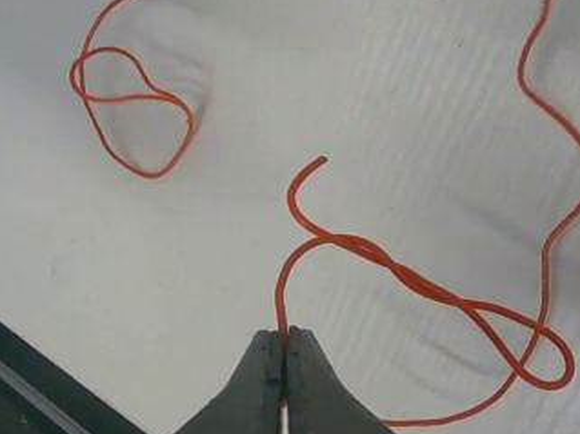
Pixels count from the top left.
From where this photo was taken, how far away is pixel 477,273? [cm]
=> 22.1 cm
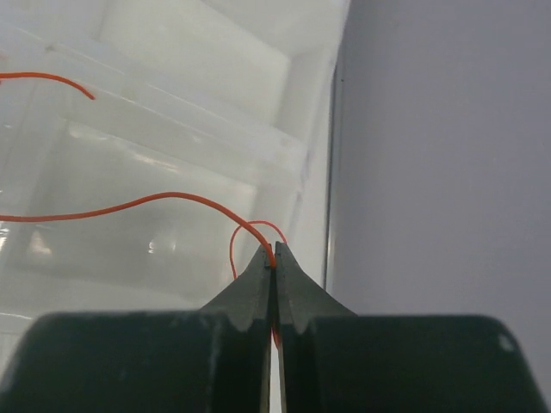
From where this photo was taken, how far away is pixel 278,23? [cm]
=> 26.7 cm
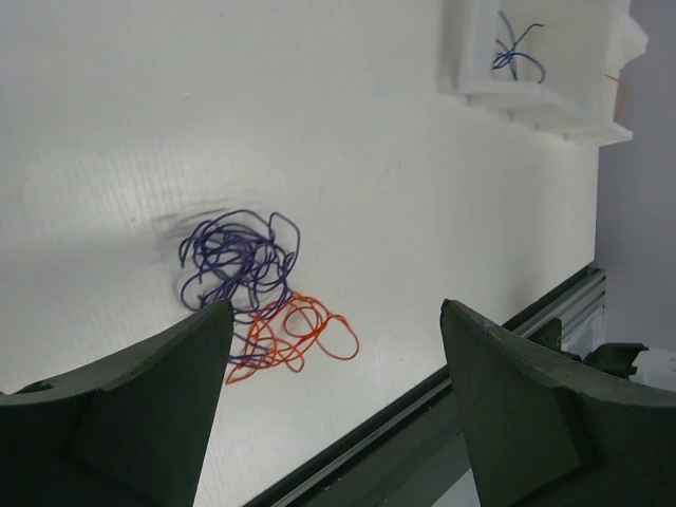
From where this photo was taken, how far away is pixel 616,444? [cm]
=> 5.6 cm
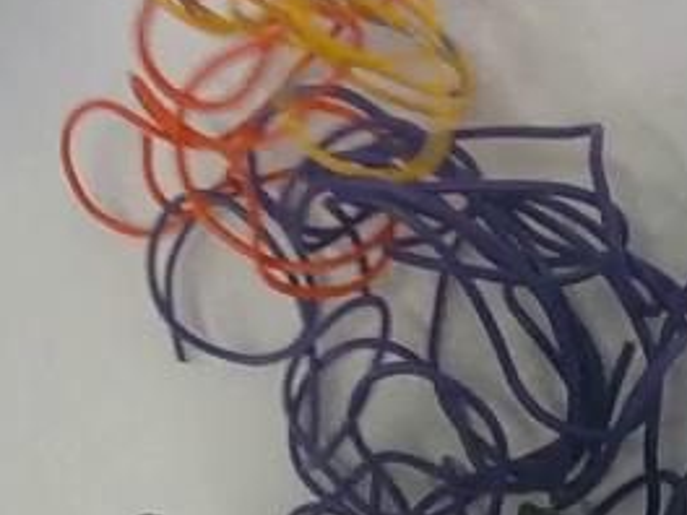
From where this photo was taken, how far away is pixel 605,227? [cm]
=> 16.7 cm
